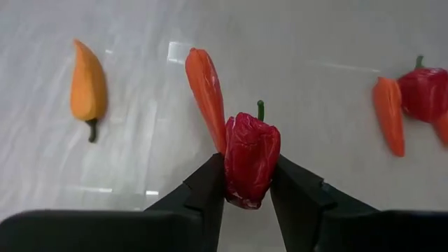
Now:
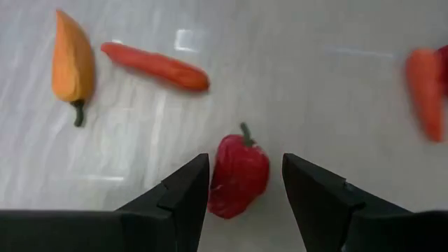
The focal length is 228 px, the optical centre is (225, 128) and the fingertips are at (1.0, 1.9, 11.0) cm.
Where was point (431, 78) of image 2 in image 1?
[394, 104]
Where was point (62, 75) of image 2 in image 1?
[80, 98]
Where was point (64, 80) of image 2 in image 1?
[81, 102]
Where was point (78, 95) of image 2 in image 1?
[94, 115]
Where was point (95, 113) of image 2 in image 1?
[106, 130]
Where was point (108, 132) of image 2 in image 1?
[117, 147]
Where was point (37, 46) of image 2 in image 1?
[56, 71]
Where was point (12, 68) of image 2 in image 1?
[34, 89]
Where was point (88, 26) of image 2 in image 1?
[100, 52]
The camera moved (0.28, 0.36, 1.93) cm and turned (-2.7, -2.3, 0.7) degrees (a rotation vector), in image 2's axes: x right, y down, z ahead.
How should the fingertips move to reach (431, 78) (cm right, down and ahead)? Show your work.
Match in image 1: (394, 104)
Lens distortion: small
Corrected for the turn = (394, 104) rotated by (2.7, 2.3, -0.7) degrees = (409, 90)
Parallax in x = 409 - 431 = -22 px
Pixels from centre = 409 - 225 = 184 px
Depth = (focal length * move right - pixels from centre * move ahead) / parallax = (228 * 0.28 - 184 * 1.93) / (-22) = (63.84 - 355.12) / (-22) = -291.28 / (-22) = 13.2 cm
Right of the camera: about 12.1 cm
Down from the camera: about -2.9 cm
Offset = (right, down, depth) - fingertips = (12.1, -2.9, 13.2) - (1.0, 1.9, 11.0) = (11.1, -4.8, 2.2) cm
Between the fingers? no
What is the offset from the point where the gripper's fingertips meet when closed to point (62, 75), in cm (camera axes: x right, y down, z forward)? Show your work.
Match in image 1: (80, 98)
Lens distortion: small
Corrected for the turn = (80, 98) rotated by (2.7, 2.3, -0.7) degrees = (91, 90)
Parallax in x = 91 - 62 = 29 px
Pixels from centre = 91 - 225 = -134 px
Depth = (focal length * move right - pixels from centre * move ahead) / parallax = (228 * 0.28 - (-134) * 1.93) / 29 = (63.84 - (-258.62)) / 29 = 322.46 / 29 = 11.1 cm
Right of the camera: about -8.1 cm
Down from the camera: about -2.6 cm
Offset = (right, down, depth) - fingertips = (-8.1, -2.6, 11.1) - (1.0, 1.9, 11.0) = (-9.1, -4.5, 0.1) cm
Between the fingers? no
